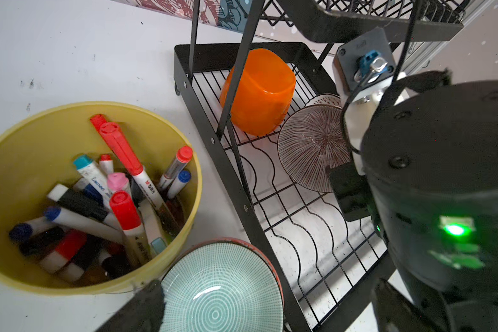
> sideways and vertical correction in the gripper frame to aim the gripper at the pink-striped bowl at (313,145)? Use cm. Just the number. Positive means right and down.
+7.1, +2.8
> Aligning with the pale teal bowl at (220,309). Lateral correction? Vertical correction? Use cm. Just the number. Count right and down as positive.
-4.5, +13.5
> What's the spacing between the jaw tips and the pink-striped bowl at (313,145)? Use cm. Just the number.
24.2
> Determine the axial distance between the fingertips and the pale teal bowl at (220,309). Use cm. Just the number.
7.4
